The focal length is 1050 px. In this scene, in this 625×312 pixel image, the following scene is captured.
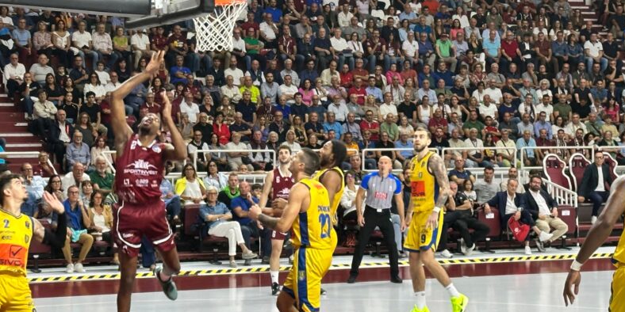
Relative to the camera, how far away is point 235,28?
22.0m

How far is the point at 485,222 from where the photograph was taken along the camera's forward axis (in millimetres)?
17610

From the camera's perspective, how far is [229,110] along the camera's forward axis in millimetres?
19895

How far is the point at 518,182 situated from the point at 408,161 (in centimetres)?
201

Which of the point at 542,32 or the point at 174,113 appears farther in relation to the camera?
the point at 542,32

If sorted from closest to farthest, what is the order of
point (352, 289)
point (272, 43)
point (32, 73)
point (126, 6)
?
point (126, 6) → point (352, 289) → point (32, 73) → point (272, 43)

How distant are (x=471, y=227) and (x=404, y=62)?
22.4 ft

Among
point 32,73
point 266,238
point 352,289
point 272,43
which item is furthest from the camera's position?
point 272,43

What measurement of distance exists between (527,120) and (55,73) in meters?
9.87

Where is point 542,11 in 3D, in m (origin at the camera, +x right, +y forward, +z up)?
(5.96, 27.14, 3.74)

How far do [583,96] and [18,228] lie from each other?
18.9 meters

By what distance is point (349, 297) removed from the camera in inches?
504

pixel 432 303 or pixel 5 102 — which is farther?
pixel 5 102

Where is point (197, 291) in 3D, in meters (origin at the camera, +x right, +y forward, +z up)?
(-1.46, 13.25, -1.72)

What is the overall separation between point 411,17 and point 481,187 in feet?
25.2

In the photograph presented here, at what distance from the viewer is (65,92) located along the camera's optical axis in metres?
19.0

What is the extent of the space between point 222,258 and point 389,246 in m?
3.46

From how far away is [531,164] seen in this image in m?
21.5

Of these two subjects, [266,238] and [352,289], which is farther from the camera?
[266,238]

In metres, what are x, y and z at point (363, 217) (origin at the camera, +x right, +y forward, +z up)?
(0.74, 15.10, -0.89)

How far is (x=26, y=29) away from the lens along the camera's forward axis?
2015 cm

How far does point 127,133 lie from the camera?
855cm

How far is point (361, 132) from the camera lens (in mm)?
20979
